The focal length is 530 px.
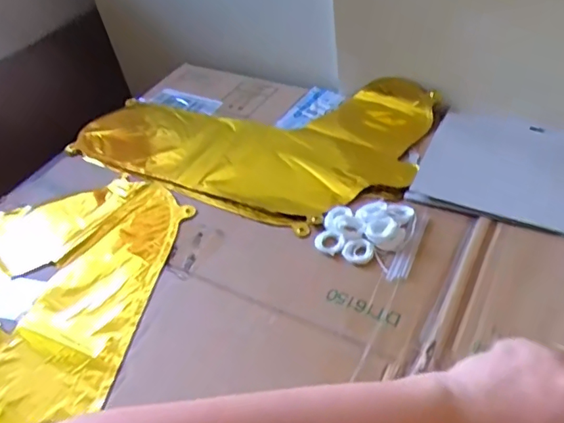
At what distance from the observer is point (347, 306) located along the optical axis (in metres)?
0.437

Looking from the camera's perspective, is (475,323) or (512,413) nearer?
(512,413)

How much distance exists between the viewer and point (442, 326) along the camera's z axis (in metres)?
0.410

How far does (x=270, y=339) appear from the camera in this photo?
0.423m

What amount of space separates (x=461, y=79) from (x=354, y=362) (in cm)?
42.1

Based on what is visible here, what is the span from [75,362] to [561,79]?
63.6 cm

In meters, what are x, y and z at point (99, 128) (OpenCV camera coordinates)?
(-0.235, -0.107, 0.690)

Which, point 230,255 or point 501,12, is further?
point 501,12

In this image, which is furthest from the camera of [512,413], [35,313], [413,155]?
[413,155]

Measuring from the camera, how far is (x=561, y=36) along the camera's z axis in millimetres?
642

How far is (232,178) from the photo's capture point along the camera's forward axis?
57.4 cm

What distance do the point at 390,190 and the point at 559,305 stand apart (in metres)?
0.190

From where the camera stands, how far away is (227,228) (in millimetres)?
521

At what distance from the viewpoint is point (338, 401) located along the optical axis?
0.257 metres

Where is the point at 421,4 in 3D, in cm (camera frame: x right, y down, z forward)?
(16.5, -24.5, 61.6)

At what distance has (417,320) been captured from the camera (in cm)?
41.6

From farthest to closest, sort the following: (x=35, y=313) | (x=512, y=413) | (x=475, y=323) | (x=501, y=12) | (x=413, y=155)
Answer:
(x=501, y=12) > (x=413, y=155) > (x=35, y=313) > (x=475, y=323) > (x=512, y=413)

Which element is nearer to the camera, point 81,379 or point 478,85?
point 81,379

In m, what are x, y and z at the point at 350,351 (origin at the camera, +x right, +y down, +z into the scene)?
(0.053, 0.108, 0.404)

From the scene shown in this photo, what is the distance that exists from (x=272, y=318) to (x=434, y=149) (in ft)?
0.925

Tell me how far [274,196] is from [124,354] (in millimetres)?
206

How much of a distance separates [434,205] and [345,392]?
0.292 metres

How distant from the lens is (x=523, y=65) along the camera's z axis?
655mm
